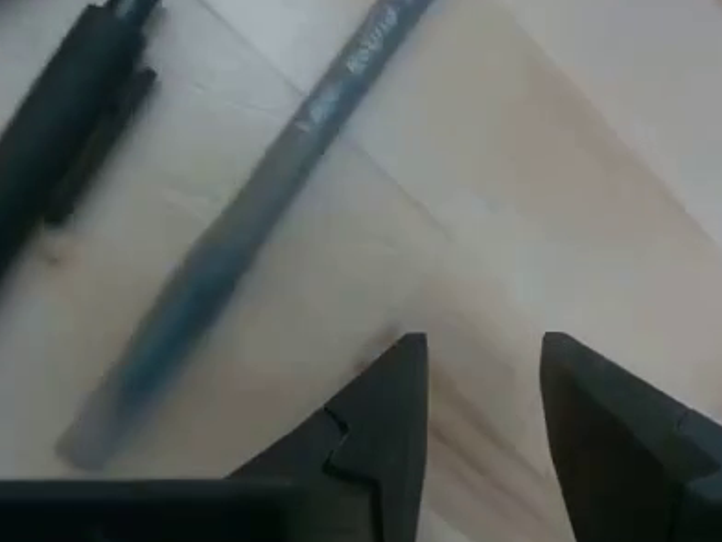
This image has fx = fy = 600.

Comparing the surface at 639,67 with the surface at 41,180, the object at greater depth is the surface at 639,67.
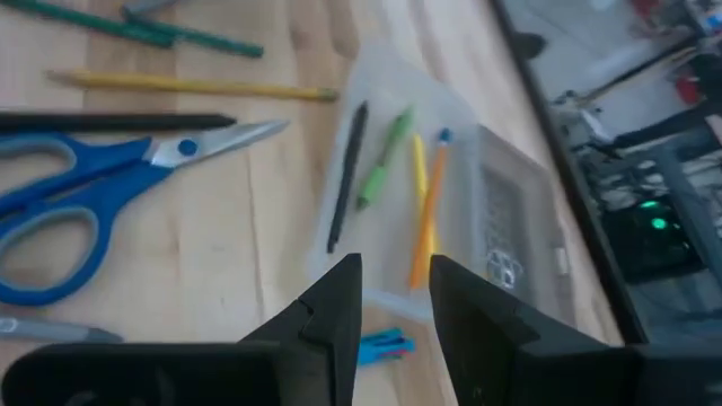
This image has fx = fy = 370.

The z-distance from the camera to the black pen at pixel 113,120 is 0.19 metres.
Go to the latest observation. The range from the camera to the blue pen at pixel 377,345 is 0.23 metres.
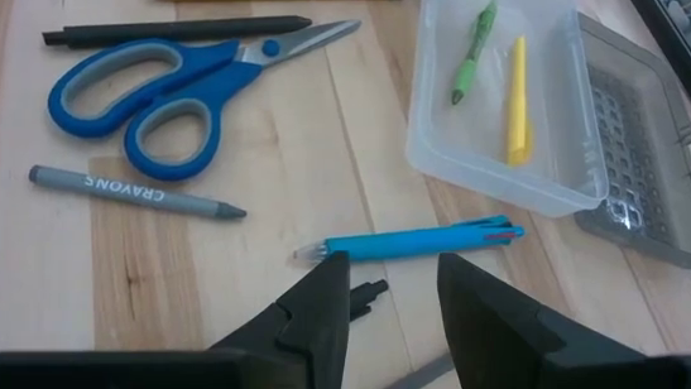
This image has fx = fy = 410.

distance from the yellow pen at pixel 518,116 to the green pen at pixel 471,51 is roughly 0.06 metres
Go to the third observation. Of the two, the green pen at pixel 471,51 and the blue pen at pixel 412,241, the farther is the green pen.
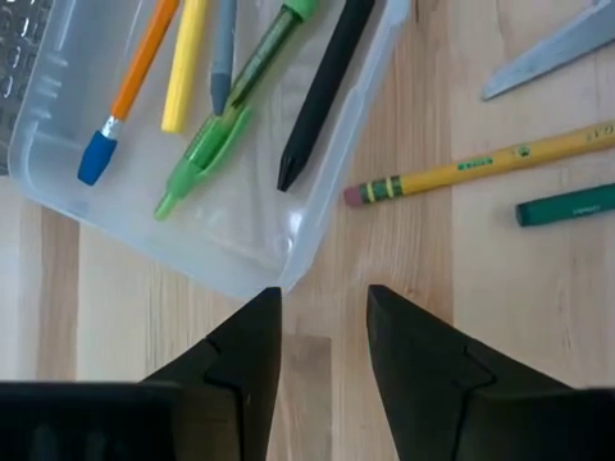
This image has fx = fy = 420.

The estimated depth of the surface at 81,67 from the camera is 0.18 metres.
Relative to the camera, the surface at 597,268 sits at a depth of 0.13 metres.
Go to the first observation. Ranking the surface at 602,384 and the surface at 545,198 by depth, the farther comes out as the surface at 545,198.
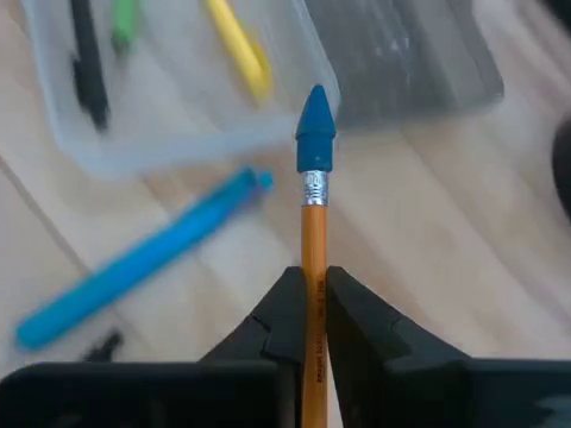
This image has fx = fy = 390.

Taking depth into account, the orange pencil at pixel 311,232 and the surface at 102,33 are 0.17 metres apart.
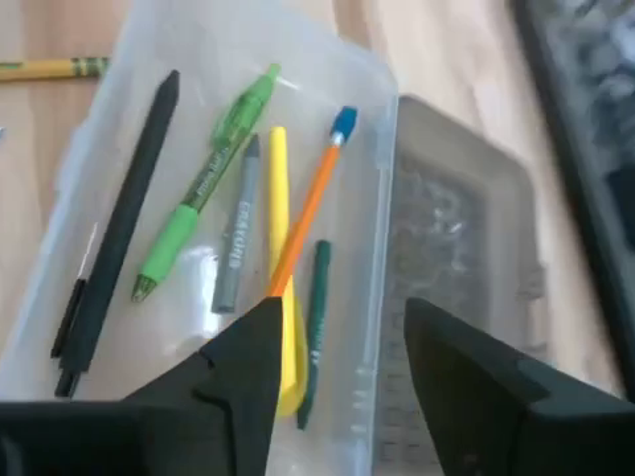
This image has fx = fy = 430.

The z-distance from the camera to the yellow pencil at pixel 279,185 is 0.21 metres.
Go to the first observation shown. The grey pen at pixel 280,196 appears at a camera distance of 0.11 metres.
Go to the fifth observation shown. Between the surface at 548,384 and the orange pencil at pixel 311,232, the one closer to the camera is the surface at 548,384.
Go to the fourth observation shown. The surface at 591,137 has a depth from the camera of 0.13 metres.
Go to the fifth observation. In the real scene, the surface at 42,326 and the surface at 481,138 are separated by 0.30 metres, point to point.
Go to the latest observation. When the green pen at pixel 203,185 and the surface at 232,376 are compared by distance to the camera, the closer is the surface at 232,376.
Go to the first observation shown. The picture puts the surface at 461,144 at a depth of 0.12 metres.
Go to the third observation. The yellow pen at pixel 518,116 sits 0.29 metres from the camera.
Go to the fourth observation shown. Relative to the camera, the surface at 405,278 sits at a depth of 0.15 metres.
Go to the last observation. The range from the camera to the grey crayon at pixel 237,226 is 0.20 metres.
